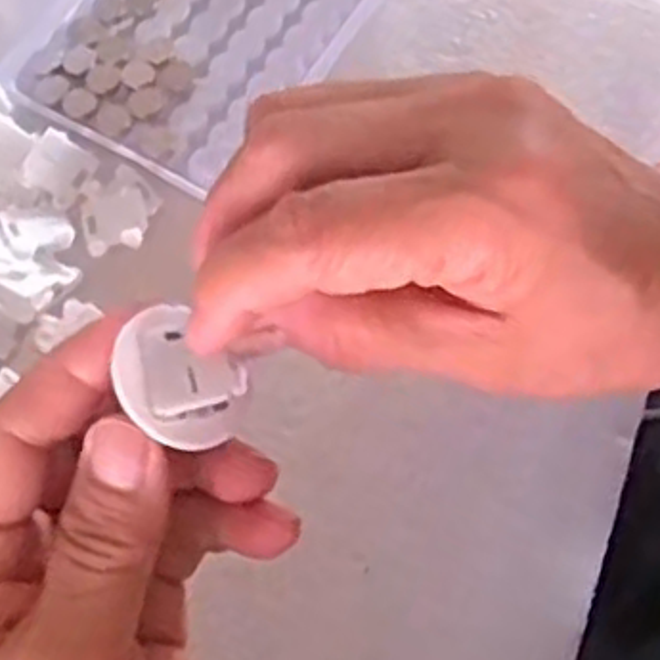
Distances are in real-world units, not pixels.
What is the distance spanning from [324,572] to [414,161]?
0.456 ft

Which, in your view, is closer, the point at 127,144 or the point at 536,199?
the point at 536,199

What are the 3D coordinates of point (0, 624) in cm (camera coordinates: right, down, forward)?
(-6.9, 6.1, 23.1)

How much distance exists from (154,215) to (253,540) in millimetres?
133

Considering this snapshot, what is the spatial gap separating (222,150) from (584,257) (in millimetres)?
169

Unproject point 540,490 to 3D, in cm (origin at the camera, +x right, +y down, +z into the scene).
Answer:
(6.0, 4.6, 31.2)

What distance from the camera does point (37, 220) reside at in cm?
33.4

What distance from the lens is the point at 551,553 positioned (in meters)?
0.309

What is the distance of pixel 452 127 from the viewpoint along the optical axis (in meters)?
0.206

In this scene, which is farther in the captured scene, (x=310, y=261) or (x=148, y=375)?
(x=148, y=375)

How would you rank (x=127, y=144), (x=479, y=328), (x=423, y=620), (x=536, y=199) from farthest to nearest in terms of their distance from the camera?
1. (x=127, y=144)
2. (x=423, y=620)
3. (x=479, y=328)
4. (x=536, y=199)

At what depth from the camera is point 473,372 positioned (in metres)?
0.224

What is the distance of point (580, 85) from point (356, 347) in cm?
18.5

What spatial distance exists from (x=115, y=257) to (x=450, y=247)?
16.4 cm

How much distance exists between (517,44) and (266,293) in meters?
0.200

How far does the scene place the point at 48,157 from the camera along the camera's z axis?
0.341 metres

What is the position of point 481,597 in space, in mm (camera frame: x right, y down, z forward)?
(42, 74, 304)

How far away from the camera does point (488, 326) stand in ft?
0.714

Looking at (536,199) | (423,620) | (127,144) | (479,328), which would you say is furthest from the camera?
(127,144)

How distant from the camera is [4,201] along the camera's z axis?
1.113 feet

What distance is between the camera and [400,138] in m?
0.207

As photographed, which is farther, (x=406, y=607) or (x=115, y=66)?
(x=115, y=66)

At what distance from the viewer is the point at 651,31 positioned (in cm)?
37.2
